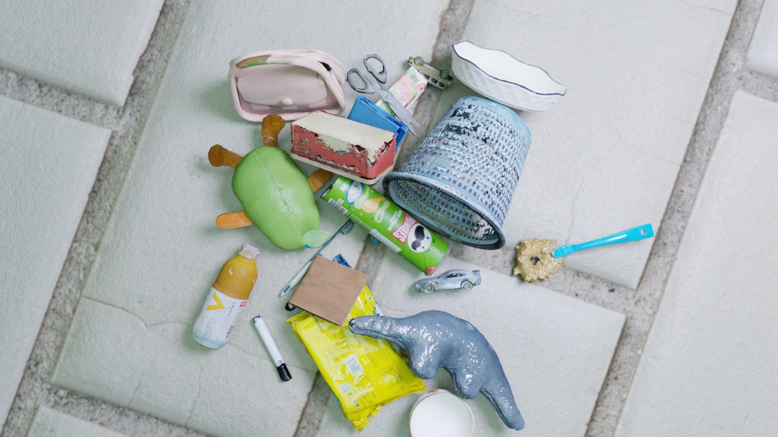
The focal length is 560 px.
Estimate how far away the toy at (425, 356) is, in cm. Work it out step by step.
Opposite edges: (349, 323), (524, 421)
True size parallel to the image plane ≈ 34.4 cm
Apparent size = √((524 - 349)² + (421 - 323)²) = 201 px
Distance = focal length × true size / apparent size = 560 × 34.4 / 201 = 95.8 cm
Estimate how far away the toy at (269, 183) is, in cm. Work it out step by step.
Opposite edges: (276, 114), (277, 246)
True size parallel to the image plane ≈ 23.3 cm
Apparent size = √((277 - 276)² + (246 - 114)²) = 132 px
Distance = focal length × true size / apparent size = 560 × 23.3 / 132 = 98.8 cm
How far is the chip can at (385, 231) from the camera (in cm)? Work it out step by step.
Opposite edges: (331, 183), (440, 263)
True size parallel to the image plane ≈ 23.6 cm
Apparent size = √((440 - 331)² + (263 - 183)²) = 135 px
Distance = focal length × true size / apparent size = 560 × 23.6 / 135 = 97.9 cm
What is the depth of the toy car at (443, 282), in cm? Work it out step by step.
Opposite edges: (414, 283), (481, 278)
True size parallel to the image plane ≈ 11.9 cm
Apparent size = √((481 - 414)² + (283 - 278)²) = 67 px
Distance = focal length × true size / apparent size = 560 × 11.9 / 67 = 99.5 cm
